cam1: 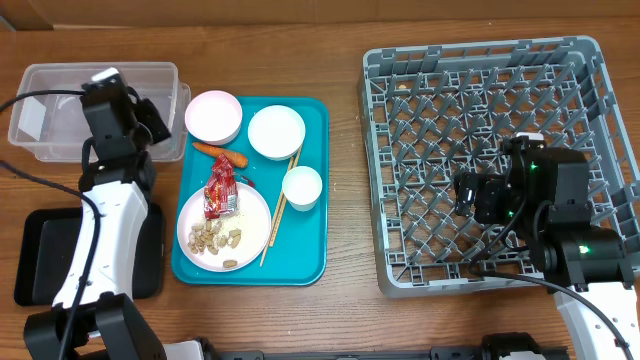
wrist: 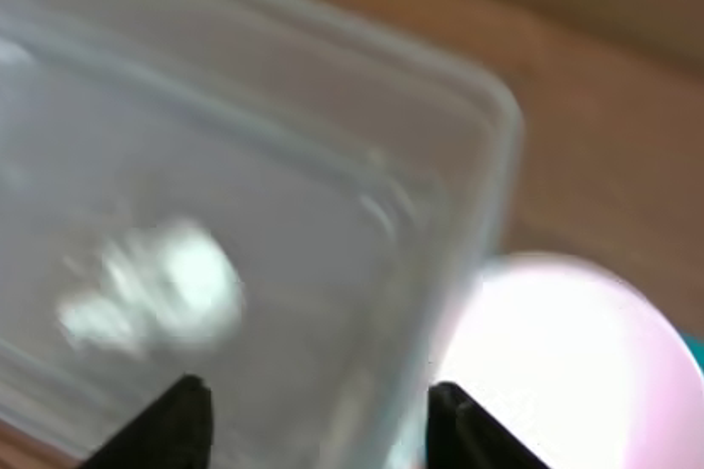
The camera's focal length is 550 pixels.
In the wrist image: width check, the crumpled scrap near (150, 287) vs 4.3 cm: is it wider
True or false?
true

